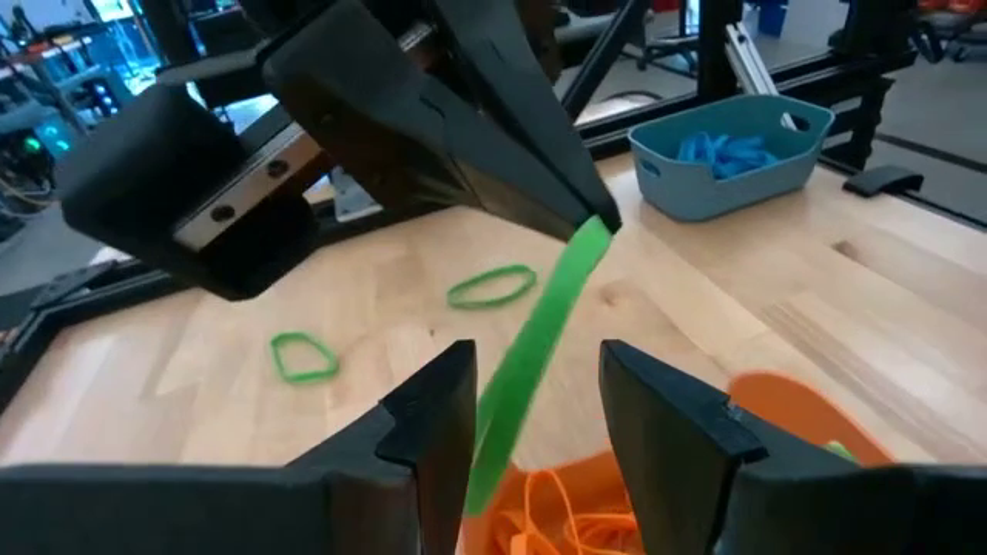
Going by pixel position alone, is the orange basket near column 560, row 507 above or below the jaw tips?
below
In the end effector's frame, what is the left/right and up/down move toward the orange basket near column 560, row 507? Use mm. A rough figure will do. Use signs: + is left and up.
(-16, -102)
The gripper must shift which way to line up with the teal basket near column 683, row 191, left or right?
right
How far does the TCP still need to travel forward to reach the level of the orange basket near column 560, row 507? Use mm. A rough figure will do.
65
